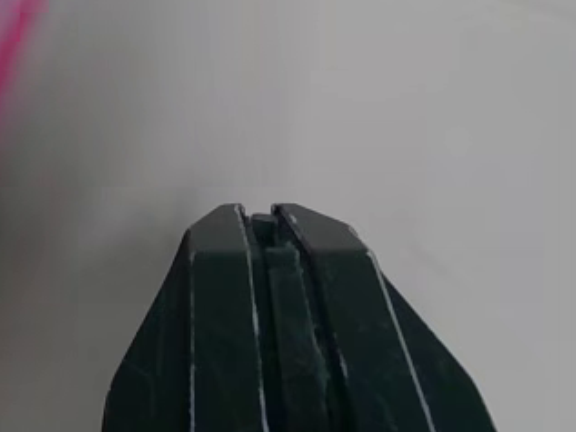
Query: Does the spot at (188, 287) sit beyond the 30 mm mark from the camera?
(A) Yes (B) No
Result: A
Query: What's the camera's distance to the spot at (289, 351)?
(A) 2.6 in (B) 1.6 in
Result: A
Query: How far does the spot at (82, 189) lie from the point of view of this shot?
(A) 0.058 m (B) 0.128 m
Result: B
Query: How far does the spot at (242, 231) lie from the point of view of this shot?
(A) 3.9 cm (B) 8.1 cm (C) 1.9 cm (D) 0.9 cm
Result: B
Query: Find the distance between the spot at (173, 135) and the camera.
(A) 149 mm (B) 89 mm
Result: A
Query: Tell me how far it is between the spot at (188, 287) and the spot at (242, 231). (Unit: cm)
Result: 1.3 cm
